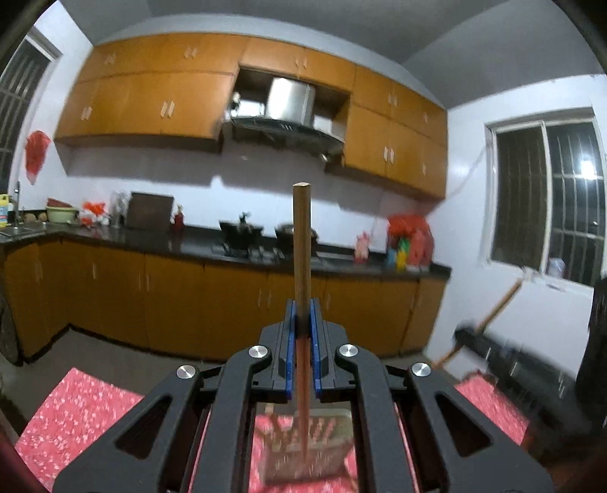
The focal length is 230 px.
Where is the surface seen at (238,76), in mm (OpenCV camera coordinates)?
(-503, -1336, 1431)

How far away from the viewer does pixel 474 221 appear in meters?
1.591

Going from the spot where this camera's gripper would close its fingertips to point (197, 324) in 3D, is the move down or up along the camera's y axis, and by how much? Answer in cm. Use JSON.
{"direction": "down", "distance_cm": 45.4}

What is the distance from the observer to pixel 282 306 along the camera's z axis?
1.427m

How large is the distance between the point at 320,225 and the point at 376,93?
127.5 cm

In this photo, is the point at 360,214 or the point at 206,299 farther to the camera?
the point at 360,214

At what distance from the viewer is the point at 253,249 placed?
1.558 meters

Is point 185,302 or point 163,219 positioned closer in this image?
point 185,302

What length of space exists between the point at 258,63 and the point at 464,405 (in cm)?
194.9

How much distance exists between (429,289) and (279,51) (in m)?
2.301

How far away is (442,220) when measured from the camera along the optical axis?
1955mm

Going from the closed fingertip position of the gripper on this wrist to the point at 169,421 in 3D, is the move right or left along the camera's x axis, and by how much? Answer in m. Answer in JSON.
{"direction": "left", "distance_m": 0.035}

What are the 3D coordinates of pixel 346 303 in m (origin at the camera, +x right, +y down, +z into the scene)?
(0.300, 0.388, 1.546)

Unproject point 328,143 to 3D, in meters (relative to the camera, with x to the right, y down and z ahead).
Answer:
(0.186, -0.732, 1.545)

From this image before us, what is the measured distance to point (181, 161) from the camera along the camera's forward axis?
1.654 m

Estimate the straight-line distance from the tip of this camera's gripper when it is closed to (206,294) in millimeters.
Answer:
1321

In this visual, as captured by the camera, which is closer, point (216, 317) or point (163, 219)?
point (216, 317)

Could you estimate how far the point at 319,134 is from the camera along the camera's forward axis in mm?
1470

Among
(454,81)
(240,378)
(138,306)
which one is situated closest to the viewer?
(240,378)

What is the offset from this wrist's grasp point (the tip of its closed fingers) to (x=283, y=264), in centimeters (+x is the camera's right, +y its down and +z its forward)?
(-11.4, 7.8, 128.0)

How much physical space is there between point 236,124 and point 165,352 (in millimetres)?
1607

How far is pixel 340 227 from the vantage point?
2.071 metres

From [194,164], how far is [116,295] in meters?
1.177

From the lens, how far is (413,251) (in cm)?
189.9

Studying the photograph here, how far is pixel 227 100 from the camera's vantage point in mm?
1336

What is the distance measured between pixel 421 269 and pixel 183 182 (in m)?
2.174

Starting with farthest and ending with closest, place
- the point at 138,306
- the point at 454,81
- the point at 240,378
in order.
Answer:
the point at 454,81
the point at 138,306
the point at 240,378
